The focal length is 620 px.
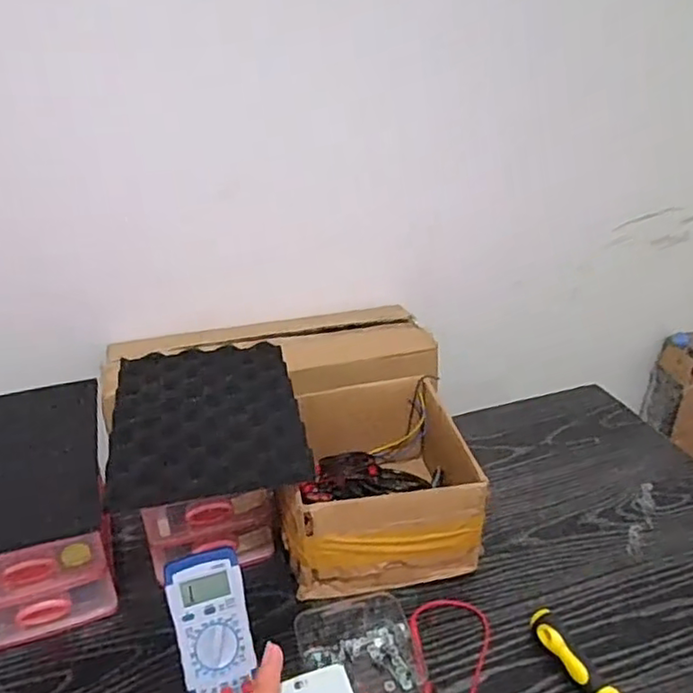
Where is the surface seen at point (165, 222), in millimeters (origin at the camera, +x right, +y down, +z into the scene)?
(-442, -304, 1522)

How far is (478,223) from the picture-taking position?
4.792ft

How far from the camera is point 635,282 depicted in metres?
1.489

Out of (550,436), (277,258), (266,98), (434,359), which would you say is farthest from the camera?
(277,258)

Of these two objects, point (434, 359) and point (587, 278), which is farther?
point (587, 278)

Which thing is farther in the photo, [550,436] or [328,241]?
[328,241]

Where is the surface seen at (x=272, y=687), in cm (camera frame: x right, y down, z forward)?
(-4.0, 18.4, 33.6)

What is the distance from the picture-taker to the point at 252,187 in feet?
4.752

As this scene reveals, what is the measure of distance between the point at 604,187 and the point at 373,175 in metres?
0.516

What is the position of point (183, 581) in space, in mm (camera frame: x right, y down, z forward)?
(-148, 214, 568)

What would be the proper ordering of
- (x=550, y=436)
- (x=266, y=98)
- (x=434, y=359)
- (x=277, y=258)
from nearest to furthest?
(x=550, y=436) < (x=434, y=359) < (x=266, y=98) < (x=277, y=258)

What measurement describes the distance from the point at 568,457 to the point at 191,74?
3.733 ft

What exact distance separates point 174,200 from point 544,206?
2.857 ft

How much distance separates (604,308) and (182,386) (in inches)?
45.33

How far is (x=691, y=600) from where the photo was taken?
0.670 meters

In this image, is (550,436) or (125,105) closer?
(550,436)

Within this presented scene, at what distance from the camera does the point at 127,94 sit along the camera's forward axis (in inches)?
54.77

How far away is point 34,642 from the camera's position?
2.075 feet

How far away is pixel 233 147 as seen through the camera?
4.734ft

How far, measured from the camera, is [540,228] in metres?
1.452

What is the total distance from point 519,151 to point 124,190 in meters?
0.921

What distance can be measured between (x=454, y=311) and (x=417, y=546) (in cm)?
96.5

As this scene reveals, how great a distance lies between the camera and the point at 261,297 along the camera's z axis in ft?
5.047
